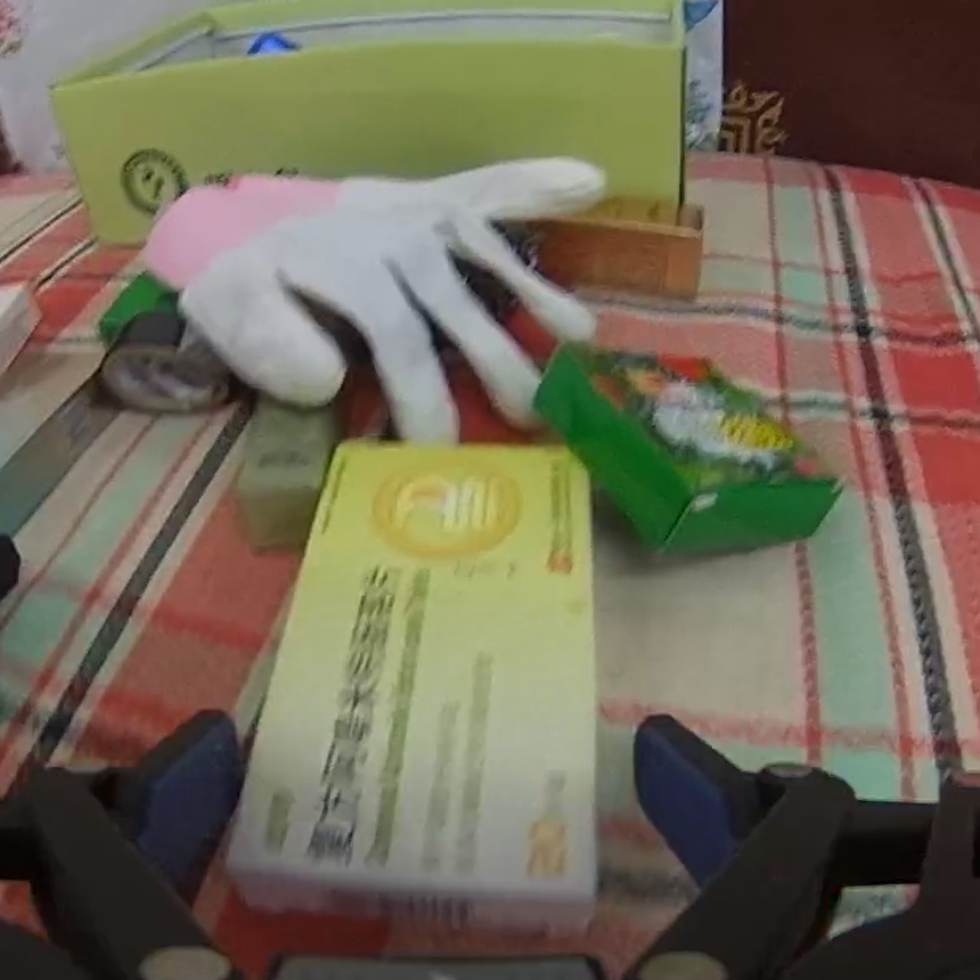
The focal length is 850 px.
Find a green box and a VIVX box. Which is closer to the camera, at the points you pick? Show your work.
Green box: pixel (692, 458), depth ~ 19.3 cm
VIVX box: pixel (419, 772), depth ~ 15.2 cm
Comparison: 15.2 < 19.3
Answer: VIVX box
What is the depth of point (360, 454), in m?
0.219
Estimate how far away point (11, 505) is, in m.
0.235
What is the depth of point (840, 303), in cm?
29.3
